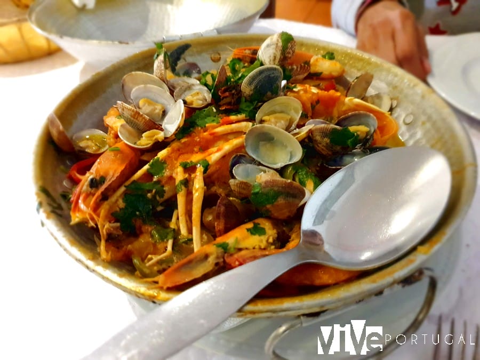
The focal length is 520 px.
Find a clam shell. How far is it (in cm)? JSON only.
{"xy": [272, 146], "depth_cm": 31.7}
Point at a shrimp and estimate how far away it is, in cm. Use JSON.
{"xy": [102, 183], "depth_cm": 30.7}
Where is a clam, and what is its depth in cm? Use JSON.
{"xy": [341, 140], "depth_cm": 30.8}
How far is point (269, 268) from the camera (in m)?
0.255
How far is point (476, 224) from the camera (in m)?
0.349
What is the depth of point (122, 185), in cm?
30.8
